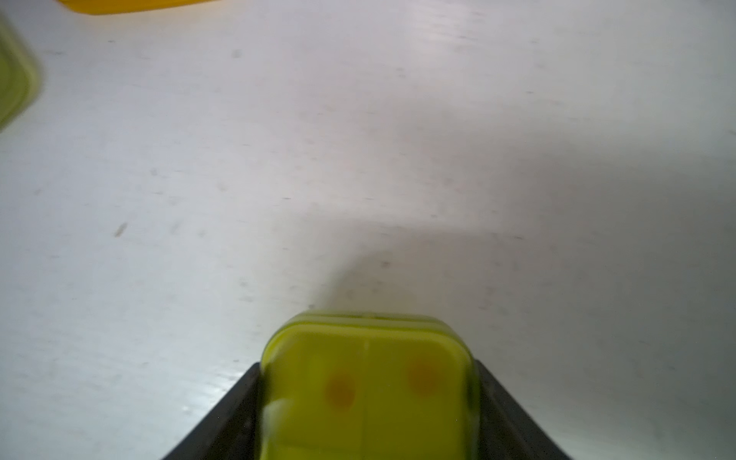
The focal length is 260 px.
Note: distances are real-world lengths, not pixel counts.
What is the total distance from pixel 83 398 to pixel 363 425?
144 millimetres

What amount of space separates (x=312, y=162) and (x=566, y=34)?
0.151 metres

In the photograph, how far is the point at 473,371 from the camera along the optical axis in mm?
83

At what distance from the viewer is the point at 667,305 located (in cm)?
12.2

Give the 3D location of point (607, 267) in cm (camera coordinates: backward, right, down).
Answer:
(-12.5, 11.7, 1.8)

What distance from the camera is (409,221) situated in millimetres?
129

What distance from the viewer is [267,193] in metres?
0.132

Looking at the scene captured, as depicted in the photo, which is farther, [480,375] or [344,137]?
[344,137]

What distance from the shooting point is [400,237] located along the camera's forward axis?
0.422 feet

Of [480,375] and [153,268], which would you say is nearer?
[480,375]

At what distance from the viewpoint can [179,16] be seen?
14.4cm

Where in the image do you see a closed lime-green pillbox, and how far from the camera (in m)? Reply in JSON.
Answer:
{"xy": [368, 383], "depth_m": 0.080}

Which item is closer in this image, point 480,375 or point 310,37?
point 480,375

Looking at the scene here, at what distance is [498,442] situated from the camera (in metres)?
0.073

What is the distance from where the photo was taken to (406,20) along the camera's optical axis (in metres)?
0.141

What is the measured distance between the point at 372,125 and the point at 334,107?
22 mm

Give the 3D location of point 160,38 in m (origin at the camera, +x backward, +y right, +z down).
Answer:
(-0.143, -0.114, -0.098)

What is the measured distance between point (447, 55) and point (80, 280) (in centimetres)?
21.8
